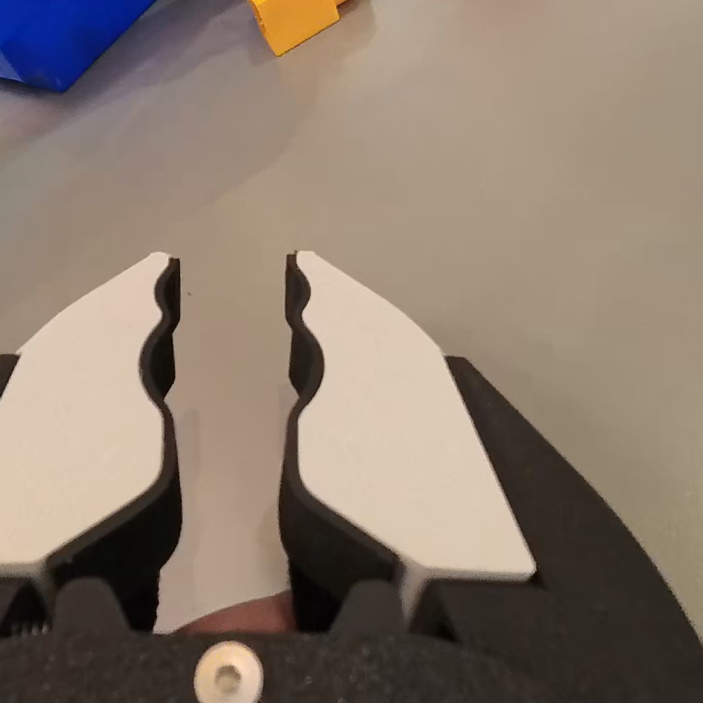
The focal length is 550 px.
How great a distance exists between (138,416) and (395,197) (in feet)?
0.52

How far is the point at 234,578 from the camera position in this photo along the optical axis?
0.520 ft

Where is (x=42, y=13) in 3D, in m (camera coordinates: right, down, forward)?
(-0.204, -0.225, 0.310)

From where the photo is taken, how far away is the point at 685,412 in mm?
153

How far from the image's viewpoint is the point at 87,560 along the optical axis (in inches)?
2.44

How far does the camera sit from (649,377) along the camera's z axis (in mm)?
159

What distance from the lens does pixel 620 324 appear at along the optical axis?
168mm

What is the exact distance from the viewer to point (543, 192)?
0.641 ft

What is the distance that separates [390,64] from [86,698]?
26.7 centimetres

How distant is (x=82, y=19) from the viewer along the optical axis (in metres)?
0.34

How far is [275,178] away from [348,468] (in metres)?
0.19

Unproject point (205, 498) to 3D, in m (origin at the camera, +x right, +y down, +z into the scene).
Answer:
(-0.048, 0.046, 0.173)

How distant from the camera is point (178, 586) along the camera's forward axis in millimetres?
161

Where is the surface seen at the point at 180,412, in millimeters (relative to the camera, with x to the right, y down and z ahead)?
(-63, 21, 190)

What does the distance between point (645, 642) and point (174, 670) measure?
1.88 inches

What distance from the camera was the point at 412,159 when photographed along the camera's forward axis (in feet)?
0.72
